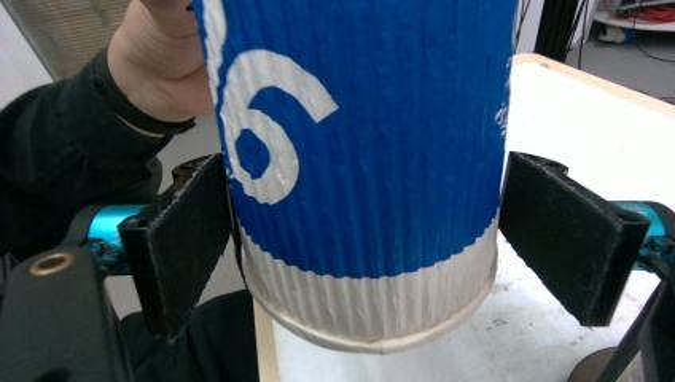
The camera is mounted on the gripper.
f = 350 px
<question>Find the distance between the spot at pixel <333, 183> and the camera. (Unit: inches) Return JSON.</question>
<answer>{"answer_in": 2.6}</answer>
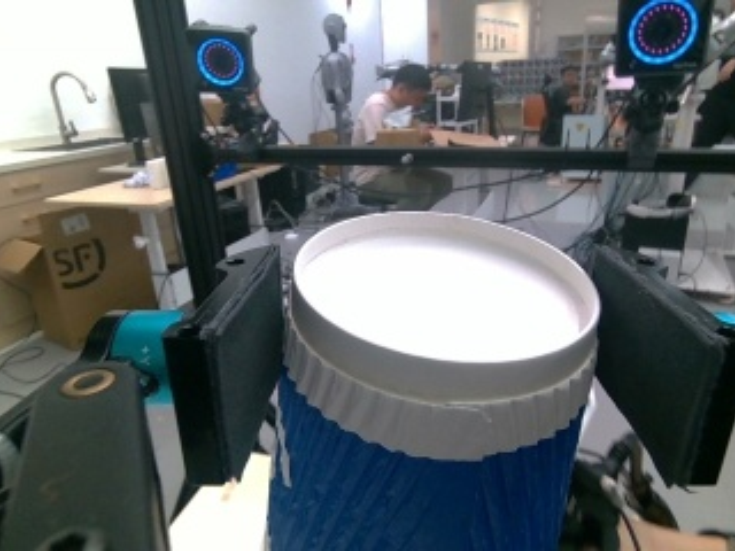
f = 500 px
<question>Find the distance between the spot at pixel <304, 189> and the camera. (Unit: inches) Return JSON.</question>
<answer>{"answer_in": 181.0}</answer>
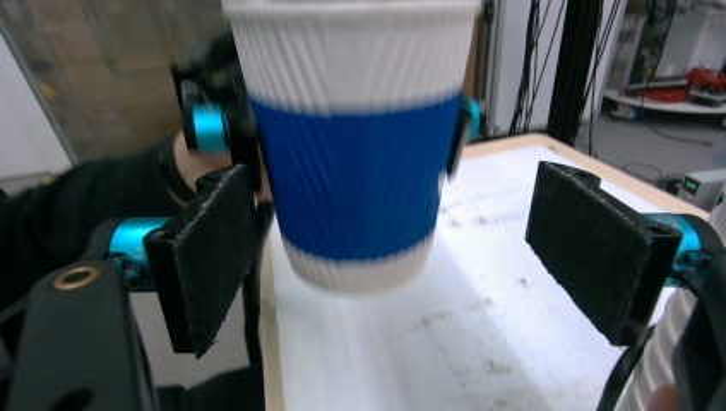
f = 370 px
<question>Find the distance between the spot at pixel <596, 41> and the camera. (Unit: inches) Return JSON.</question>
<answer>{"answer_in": 51.9}</answer>
